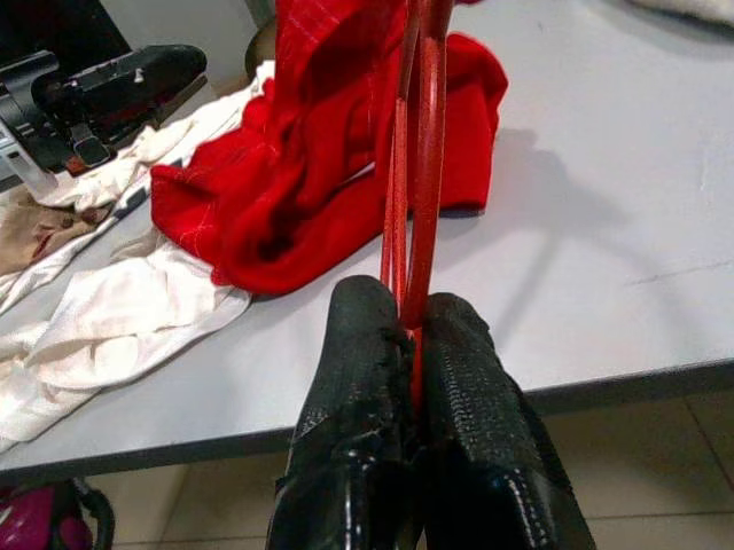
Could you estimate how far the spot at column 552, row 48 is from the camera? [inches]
That's 16.7 in.
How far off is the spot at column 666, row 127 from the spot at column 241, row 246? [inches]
The distance is about 10.1 in.
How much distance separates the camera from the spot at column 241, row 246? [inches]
That's 10.1 in.
